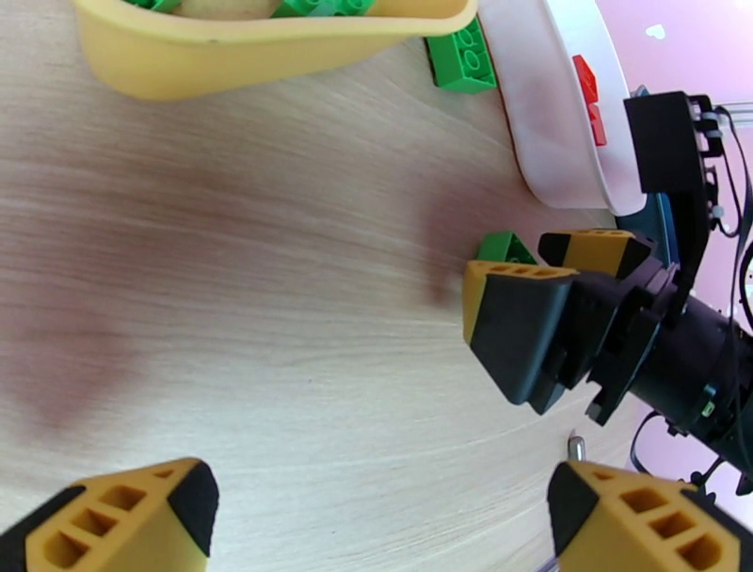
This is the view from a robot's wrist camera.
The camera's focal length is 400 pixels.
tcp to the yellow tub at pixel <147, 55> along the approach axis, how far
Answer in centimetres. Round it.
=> 4 cm
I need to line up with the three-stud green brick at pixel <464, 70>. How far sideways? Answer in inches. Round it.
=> right by 2 in
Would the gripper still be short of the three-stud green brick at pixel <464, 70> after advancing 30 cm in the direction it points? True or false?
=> false
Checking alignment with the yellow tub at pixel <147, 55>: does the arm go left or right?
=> left
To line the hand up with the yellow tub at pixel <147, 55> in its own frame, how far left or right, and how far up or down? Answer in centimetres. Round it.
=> left by 6 cm, then up by 11 cm
